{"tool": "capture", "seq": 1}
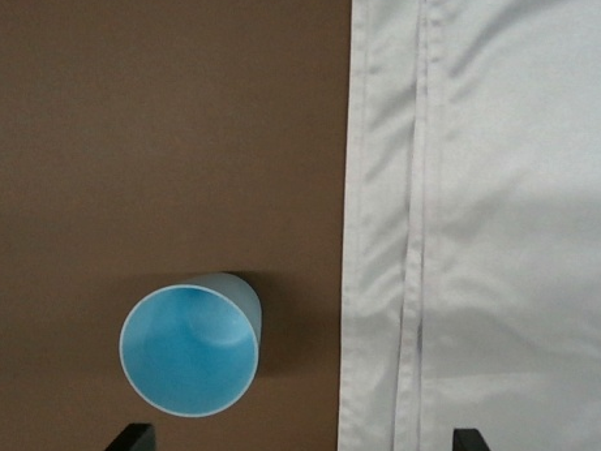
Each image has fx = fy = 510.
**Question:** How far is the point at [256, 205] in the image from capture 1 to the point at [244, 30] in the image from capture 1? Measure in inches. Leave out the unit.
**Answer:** 4.4

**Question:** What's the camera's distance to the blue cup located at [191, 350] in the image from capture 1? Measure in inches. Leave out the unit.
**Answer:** 13.6

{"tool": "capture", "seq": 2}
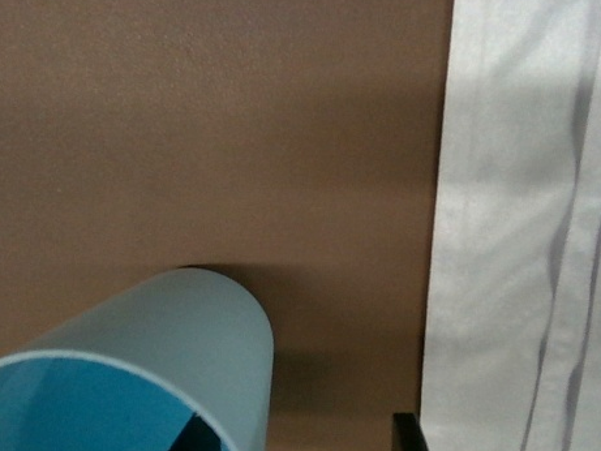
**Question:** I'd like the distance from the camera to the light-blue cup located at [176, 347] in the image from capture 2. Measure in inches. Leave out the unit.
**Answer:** 4.7

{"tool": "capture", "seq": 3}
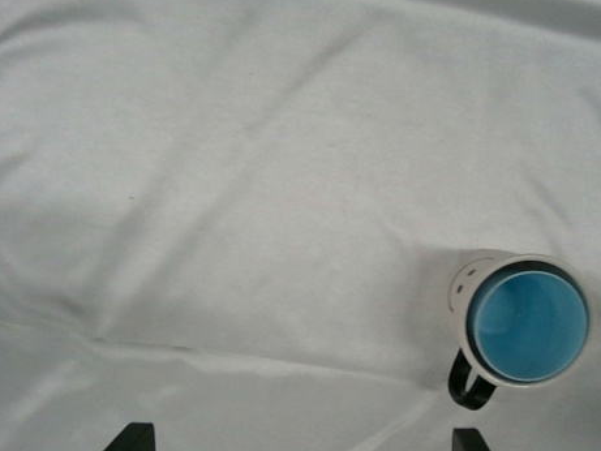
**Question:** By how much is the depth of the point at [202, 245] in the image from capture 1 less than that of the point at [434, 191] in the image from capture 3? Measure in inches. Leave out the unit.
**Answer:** 2.3

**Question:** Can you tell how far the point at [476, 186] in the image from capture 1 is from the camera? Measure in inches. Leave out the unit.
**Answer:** 13.2

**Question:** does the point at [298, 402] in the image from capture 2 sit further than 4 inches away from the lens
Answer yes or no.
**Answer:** yes

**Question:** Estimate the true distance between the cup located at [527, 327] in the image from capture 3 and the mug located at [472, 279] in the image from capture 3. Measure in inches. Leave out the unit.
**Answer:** 3.4

